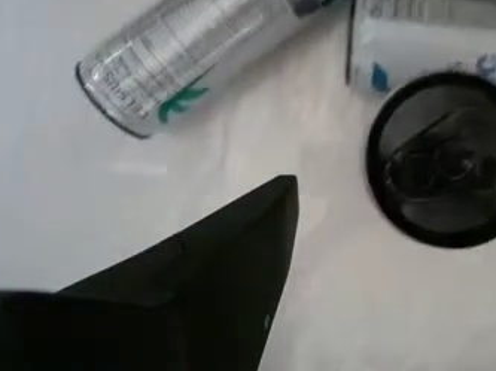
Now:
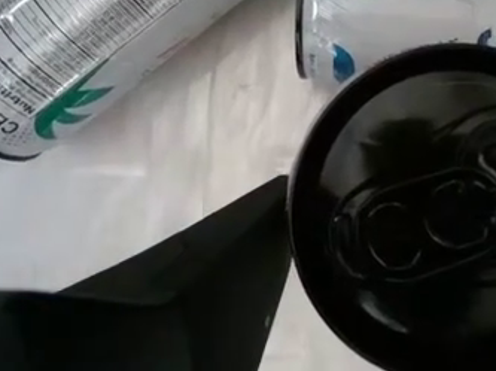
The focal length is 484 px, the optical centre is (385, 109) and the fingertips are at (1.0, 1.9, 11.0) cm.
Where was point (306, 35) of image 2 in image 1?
[354, 55]
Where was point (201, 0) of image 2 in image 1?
[277, 27]
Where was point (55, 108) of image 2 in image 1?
[173, 101]
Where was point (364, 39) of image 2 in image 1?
[395, 59]
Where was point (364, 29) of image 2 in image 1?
[395, 52]
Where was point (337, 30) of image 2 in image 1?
[376, 53]
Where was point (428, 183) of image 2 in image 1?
[436, 145]
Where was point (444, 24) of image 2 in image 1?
[454, 50]
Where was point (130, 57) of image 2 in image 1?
[226, 66]
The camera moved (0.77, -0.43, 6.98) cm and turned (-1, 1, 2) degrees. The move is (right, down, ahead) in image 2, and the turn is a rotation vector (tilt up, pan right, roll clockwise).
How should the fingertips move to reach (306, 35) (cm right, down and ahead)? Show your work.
In image 1: (354, 55)
Lens distortion: small
Corrected for the turn = (354, 55) rotated by (1, -1, -2) degrees = (343, 48)
Parallax in x = 343 - 306 = 37 px
Pixels from centre = 343 - 385 = -42 px
Depth = (focal length · move right - pixels from centre · move ahead) / parallax = (484 · 0.77 - (-42) · 6.98) / 37 = (372.68 - (-293.16)) / 37 = 665.84 / 37 = 18.0 cm
Right of the camera = (x - centre x) · depth / focal length = (306 - 385) · 18.0 / 484 = -2.9 cm
Down from the camera = (y - centre y) · depth / focal length = (35 - 109) · 18.0 / 484 = -2.8 cm
Offset = (right, down, depth) - fingertips = (-2.9, -2.8, 18.0) - (1.0, 1.9, 11.0) = (-3.9, -4.7, 7.0) cm
Between the fingers? no
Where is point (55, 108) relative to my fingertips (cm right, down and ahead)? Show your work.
In image 1: (173, 101)
Lens distortion: small
Corrected for the turn = (173, 101) rotated by (1, -1, -2) degrees = (162, 100)
Parallax in x = 162 - 55 = 107 px
Pixels from centre = 162 - 385 = -223 px
Depth = (focal length · move right - pixels from centre · move ahead) / parallax = (484 · 0.77 - (-223) · 6.98) / 107 = (372.68 - (-1556.54)) / 107 = 1929.22 / 107 = 18.0 cm
Right of the camera = (x - centre x) · depth / focal length = (55 - 385) · 18.0 / 484 = -12.3 cm
Down from the camera = (y - centre y) · depth / focal length = (108 - 109) · 18.0 / 484 = 0.0 cm
Offset = (right, down, depth) - fingertips = (-12.3, 0.0, 18.0) - (1.0, 1.9, 11.0) = (-13.3, -1.9, 7.0) cm
Between the fingers? no
